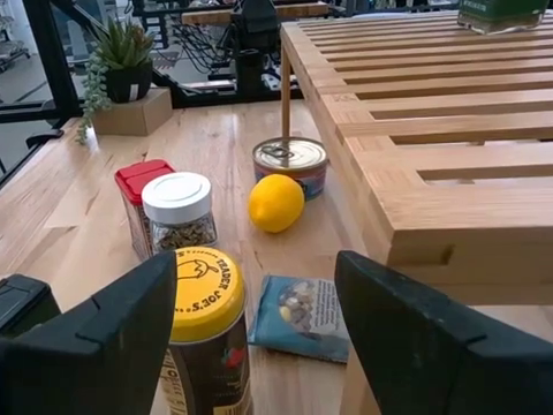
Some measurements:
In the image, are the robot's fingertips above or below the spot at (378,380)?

The robot's fingertips appear above the spot at (378,380) in the image.

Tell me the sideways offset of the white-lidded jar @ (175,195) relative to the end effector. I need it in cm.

4.1 centimetres left, approximately.

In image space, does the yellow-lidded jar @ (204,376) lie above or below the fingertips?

In the image, the yellow-lidded jar @ (204,376) is below the fingertips.

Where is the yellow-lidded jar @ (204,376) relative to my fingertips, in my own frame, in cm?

You'd move 2.0 centimetres left, 7.5 centimetres down and 3.5 centimetres forward.

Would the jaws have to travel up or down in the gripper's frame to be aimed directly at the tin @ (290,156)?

In the end effector's frame, pointing straight at the tin @ (290,156) requires the gripper to move down.

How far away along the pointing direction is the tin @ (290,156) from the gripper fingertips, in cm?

Around 31.2 centimetres to go.

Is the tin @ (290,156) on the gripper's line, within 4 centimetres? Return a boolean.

False

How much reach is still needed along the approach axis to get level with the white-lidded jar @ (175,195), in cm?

12.6 centimetres in the pointing direction.

